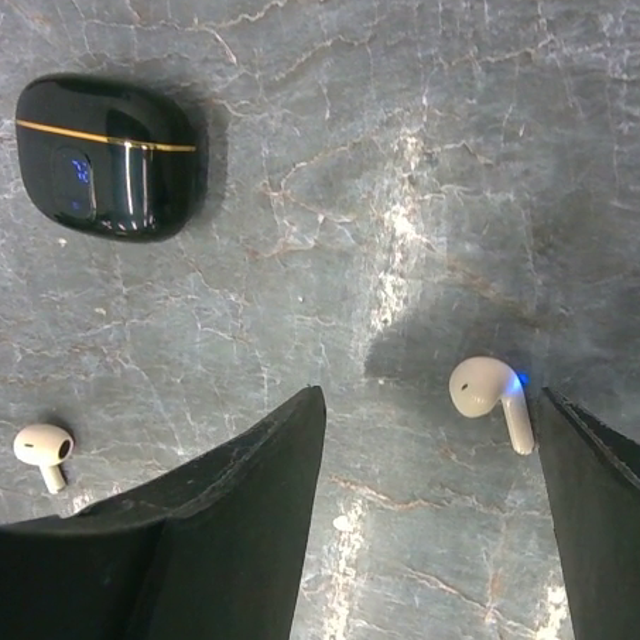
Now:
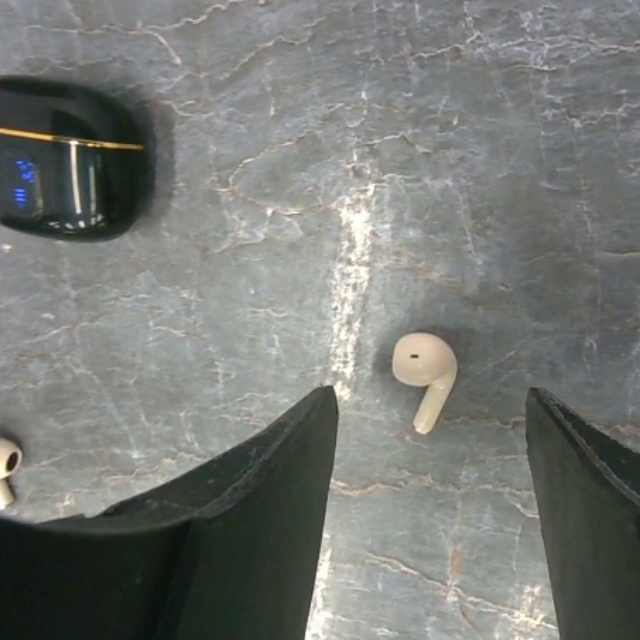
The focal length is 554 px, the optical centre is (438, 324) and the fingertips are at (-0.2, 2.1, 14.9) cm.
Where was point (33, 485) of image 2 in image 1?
[83, 472]
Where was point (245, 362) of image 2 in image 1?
[290, 369]
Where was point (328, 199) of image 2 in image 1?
[382, 209]
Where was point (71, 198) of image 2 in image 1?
[124, 199]
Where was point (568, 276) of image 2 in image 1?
[635, 302]
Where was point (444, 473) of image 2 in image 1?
[489, 496]
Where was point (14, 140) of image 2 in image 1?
[71, 141]
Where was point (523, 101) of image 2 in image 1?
[597, 112]
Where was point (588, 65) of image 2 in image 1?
out of view
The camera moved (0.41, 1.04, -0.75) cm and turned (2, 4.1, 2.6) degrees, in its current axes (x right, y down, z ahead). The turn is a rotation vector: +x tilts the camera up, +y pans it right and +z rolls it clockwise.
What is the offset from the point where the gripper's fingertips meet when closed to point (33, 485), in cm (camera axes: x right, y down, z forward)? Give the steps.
Same point in image 1: (83, 472)
Lens distortion: small
Without the rotation = (83, 472) rotated by (-2, -4.1, -2.6) degrees = (28, 519)
Parallax in y = 519 - 485 = 34 px
Pixels from centre = 519 - 324 = 195 px
Depth = (focal length * move down - pixels from centre * move ahead) / parallax = (554 * 1.04 - 195 * (-0.75)) / 34 = (576.16 - (-146.25)) / 34 = 722.41 / 34 = 21.2 cm
Right of the camera ≈ -15.7 cm
Down from the camera ≈ 6.2 cm
From the fingertips = (right, down, depth) - fingertips = (-15.7, 6.2, 21.2) - (-0.2, 2.1, 14.9) = (-15.5, 4.1, 6.3) cm
Between the fingers? no
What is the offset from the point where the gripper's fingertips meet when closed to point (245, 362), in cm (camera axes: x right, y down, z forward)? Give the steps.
Same point in image 1: (290, 369)
Lens distortion: small
Without the rotation = (290, 369) rotated by (-2, -4.1, -2.6) degrees = (249, 398)
Parallax in y = 398 - 362 = 36 px
Pixels from centre = 398 - 324 = 74 px
Depth = (focal length * move down - pixels from centre * move ahead) / parallax = (554 * 1.04 - 74 * (-0.75)) / 36 = (576.16 - (-55.5)) / 36 = 631.66 / 36 = 17.5 cm
Right of the camera = (x - centre x) * depth / focal length = (245 - 438) * 17.5 / 554 = -6.1 cm
Down from the camera = (y - centre y) * depth / focal length = (362 - 324) * 17.5 / 554 = 1.2 cm
From the fingertips = (right, down, depth) - fingertips = (-6.1, 1.2, 17.5) - (-0.2, 2.1, 14.9) = (-5.9, -0.9, 2.6) cm
Between the fingers? no
